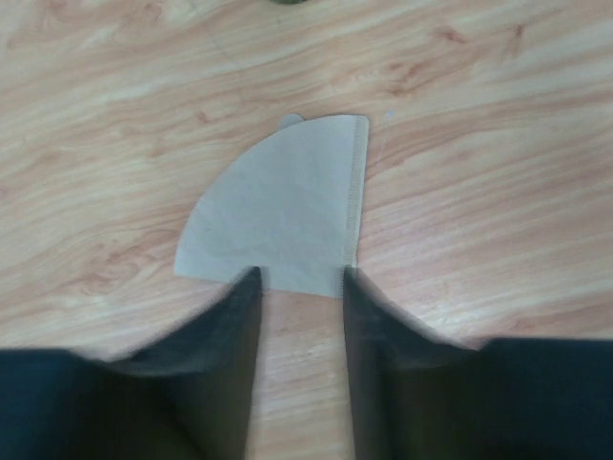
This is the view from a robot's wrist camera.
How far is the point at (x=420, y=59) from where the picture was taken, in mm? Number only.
249
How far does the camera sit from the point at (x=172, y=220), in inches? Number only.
10.8
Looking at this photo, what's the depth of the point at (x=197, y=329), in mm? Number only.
91
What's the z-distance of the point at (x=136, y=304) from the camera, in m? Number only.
0.281
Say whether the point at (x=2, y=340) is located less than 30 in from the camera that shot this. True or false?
True.
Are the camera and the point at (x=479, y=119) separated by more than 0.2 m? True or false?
True.
